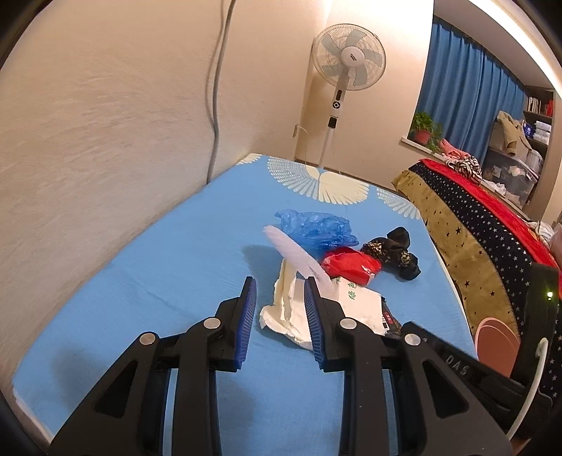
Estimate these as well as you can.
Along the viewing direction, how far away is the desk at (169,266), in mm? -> About 213 mm.
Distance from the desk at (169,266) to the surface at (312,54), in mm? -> About 1291 mm.
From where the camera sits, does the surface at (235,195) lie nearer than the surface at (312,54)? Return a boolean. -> true
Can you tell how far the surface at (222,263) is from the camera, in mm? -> It's 239 mm away.
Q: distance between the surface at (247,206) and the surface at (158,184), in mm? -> Estimated: 148 mm.
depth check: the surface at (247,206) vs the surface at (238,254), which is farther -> The surface at (247,206), I'd say.
